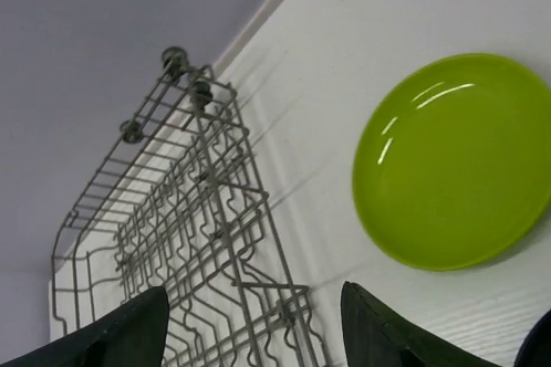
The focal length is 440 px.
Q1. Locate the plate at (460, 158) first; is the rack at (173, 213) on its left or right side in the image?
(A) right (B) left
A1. B

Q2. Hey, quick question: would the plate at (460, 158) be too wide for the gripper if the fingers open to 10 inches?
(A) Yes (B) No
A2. B

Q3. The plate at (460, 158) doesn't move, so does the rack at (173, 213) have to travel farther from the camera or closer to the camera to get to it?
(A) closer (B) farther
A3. A

